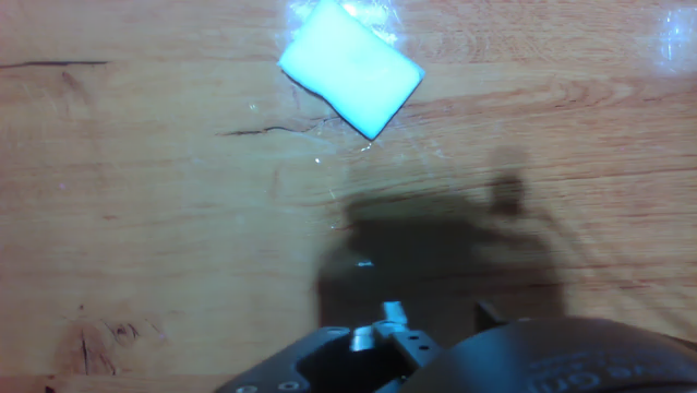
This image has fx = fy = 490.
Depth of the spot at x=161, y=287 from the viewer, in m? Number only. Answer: 0.437
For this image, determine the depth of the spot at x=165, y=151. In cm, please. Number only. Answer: 41.7
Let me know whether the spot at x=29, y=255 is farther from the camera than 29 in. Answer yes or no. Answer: No
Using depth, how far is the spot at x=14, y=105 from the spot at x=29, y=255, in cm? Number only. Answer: 12.8
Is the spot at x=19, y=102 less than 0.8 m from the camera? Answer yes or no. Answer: Yes
